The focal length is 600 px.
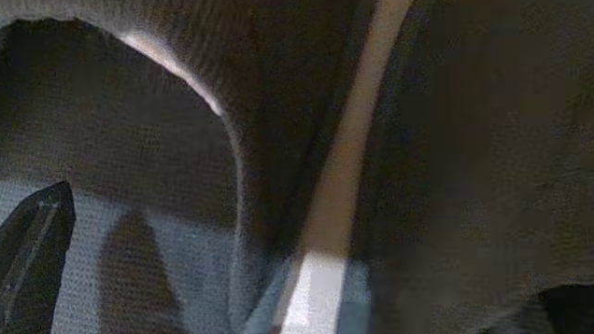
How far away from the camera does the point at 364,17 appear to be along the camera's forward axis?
15.8cm

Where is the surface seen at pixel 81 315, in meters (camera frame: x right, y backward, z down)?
(-0.052, -0.139, 0.036)

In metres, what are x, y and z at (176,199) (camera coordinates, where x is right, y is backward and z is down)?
(-0.032, -0.157, 0.009)

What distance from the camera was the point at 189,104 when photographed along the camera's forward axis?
0.518ft

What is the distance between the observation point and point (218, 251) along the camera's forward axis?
0.153m

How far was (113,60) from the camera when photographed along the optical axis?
15.4 cm

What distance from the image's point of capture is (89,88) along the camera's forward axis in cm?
14.8

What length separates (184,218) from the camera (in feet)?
0.512

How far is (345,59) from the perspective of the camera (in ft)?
0.493

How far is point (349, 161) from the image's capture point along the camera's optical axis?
158 millimetres

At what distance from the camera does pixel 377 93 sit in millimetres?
154
